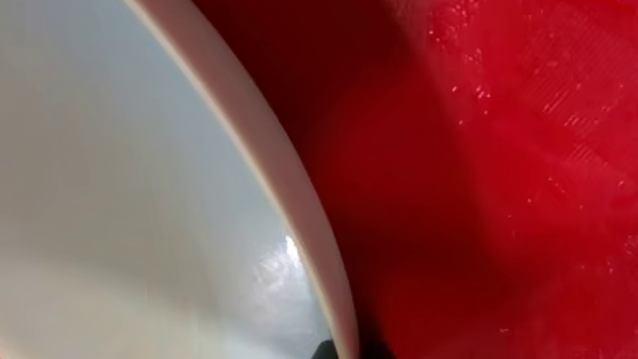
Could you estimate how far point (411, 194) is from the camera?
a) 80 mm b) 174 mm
a)
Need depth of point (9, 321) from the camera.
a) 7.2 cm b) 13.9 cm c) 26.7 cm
b)
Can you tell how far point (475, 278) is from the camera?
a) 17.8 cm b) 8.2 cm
b)
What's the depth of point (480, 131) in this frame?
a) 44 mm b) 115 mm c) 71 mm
c)
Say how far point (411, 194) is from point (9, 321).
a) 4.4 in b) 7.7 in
a)
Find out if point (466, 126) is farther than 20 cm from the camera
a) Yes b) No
b)
